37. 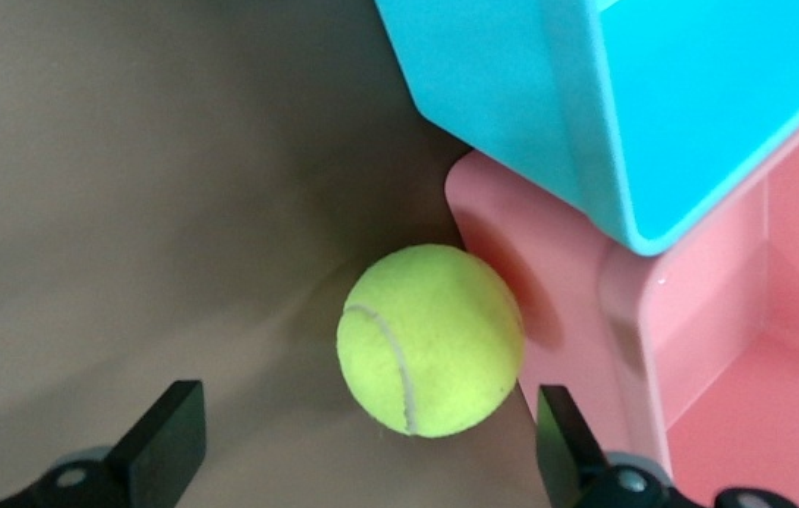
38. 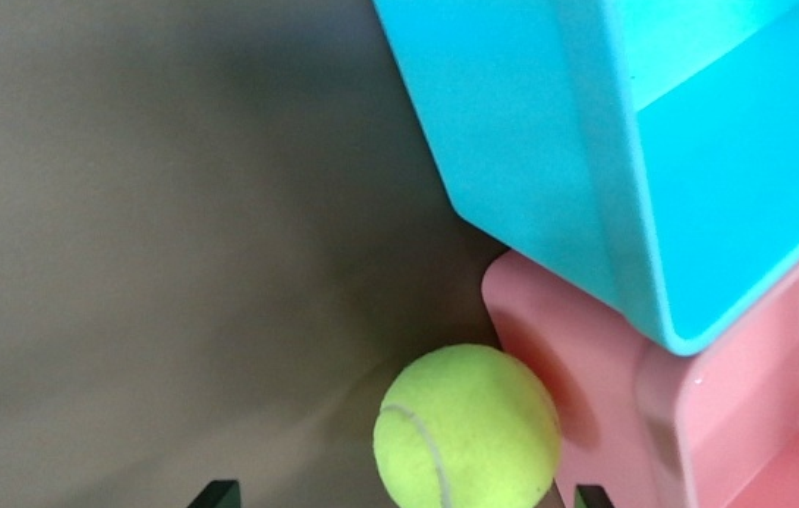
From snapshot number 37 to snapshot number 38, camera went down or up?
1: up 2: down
1

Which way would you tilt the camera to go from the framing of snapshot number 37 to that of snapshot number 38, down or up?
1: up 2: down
1

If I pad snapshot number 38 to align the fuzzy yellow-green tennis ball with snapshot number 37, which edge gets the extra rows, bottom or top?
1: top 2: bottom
2

